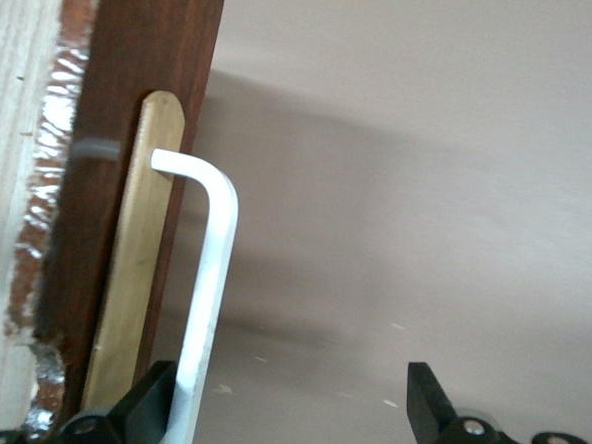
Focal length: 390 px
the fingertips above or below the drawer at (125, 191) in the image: below
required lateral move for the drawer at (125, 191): left
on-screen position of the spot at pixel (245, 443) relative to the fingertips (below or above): below
